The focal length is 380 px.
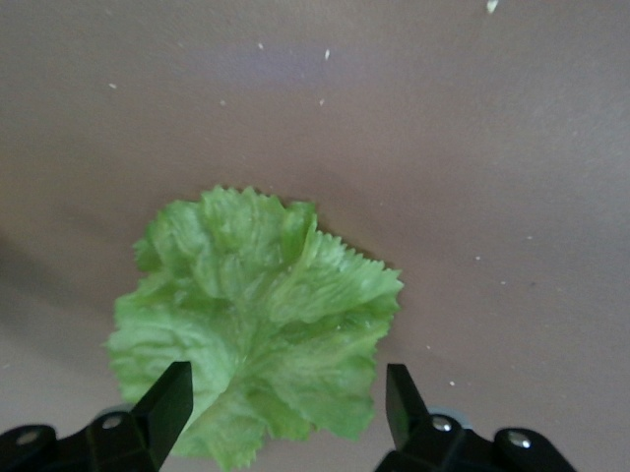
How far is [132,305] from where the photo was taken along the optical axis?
161 millimetres

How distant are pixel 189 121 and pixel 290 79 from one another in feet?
0.141

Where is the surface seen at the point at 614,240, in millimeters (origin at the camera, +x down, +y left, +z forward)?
(1, -110, 139)

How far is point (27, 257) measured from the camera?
0.183 metres

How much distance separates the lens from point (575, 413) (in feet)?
0.553

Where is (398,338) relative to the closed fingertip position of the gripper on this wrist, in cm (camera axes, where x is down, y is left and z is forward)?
(-1.5, -4.6, 0.5)

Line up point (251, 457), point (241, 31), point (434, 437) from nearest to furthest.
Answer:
point (434, 437) → point (241, 31) → point (251, 457)

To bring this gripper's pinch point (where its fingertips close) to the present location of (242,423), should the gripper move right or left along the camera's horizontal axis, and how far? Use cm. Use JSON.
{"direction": "left", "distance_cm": 2.6}

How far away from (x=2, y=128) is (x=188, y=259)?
0.320 ft

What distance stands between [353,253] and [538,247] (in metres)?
0.071

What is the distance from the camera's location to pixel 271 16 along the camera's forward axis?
0.129 metres

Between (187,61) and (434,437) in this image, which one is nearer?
(434,437)

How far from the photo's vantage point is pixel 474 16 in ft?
0.395

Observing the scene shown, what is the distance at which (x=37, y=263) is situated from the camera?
18.4cm

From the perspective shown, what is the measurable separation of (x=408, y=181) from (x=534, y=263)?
5.9 cm

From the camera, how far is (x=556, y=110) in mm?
127

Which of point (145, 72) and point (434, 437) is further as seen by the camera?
point (145, 72)

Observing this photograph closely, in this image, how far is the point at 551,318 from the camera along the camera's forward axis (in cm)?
15.4

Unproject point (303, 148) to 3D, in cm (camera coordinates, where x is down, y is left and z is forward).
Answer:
(-3.4, 0.5, 14.4)

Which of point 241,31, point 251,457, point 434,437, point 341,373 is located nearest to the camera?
point 434,437

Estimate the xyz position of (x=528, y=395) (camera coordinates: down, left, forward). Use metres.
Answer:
(0.071, -0.094, 0.169)

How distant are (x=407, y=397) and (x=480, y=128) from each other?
0.312 feet

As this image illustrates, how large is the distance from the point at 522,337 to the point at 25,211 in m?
0.228

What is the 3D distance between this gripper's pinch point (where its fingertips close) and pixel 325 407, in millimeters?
22

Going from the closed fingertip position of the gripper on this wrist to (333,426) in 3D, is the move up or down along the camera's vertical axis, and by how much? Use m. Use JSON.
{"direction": "down", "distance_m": 0.024}

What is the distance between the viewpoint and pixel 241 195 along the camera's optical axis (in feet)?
0.497

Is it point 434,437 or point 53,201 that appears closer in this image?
point 434,437
